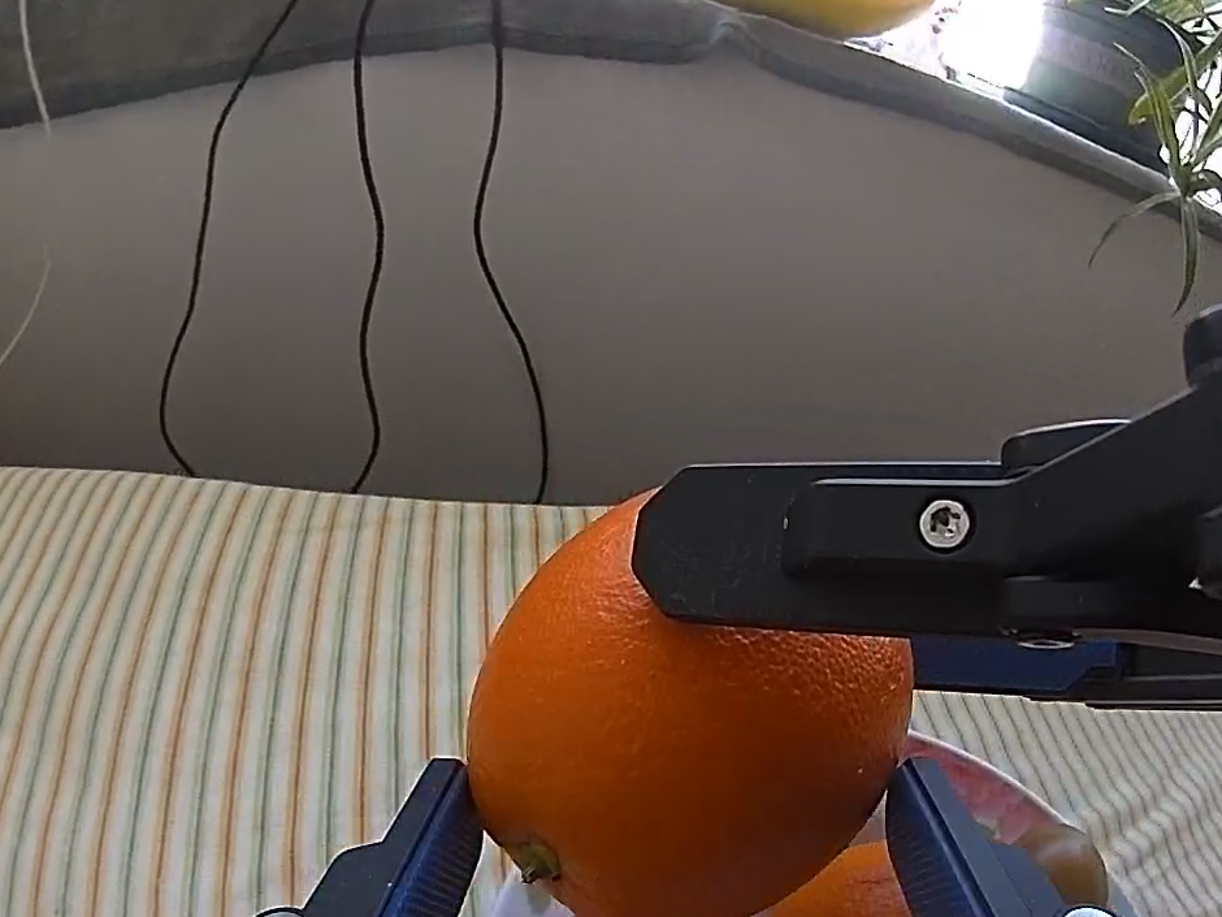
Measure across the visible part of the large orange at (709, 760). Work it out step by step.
Real size: about 5.7 cm
Opposite edges: (493, 640), (850, 838)
Size in pixels = sqrt((850 - 493)^2 + (838 - 640)^2) = 408 px
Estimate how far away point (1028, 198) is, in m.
0.42
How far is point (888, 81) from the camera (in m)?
0.36
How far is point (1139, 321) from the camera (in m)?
0.49
